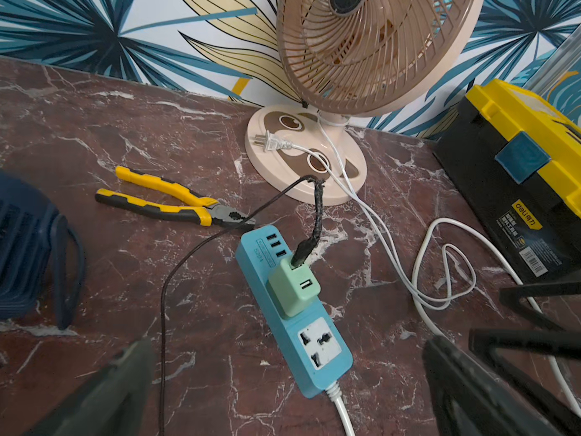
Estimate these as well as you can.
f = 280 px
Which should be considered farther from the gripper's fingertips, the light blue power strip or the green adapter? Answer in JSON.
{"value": "light blue power strip"}

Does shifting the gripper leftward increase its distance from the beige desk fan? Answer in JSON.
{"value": true}

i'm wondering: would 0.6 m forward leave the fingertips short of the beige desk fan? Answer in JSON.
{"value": false}

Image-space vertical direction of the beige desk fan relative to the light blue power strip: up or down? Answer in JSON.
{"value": "up"}

